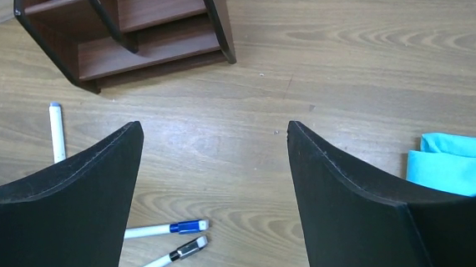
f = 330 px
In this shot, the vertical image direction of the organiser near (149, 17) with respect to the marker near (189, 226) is up.
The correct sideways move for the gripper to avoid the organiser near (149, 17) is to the right.
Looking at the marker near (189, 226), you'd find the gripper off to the right in this shot.
